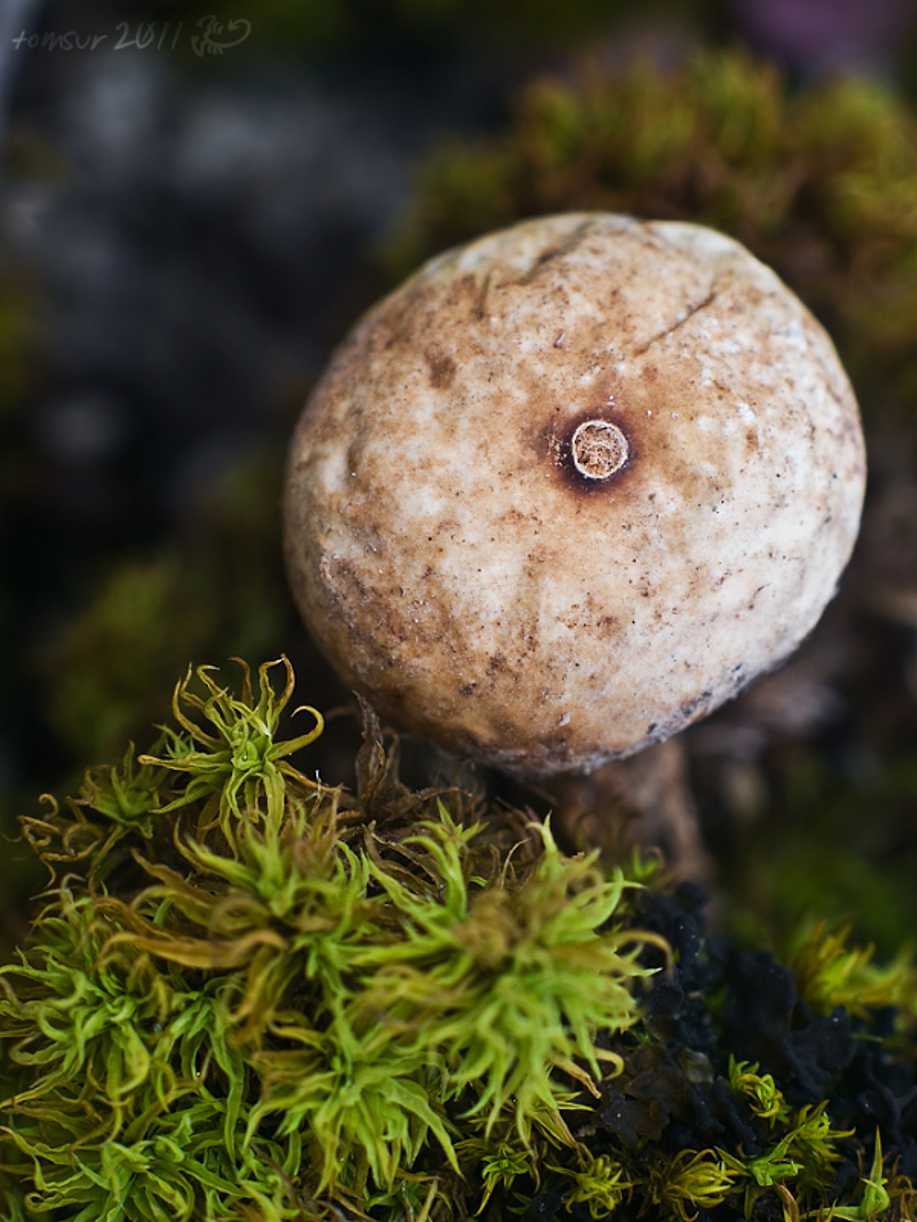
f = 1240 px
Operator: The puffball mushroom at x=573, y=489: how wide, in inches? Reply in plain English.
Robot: I'd estimate 0.4 in.
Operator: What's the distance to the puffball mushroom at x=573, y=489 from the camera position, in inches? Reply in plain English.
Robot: Looks like 0.8 in.
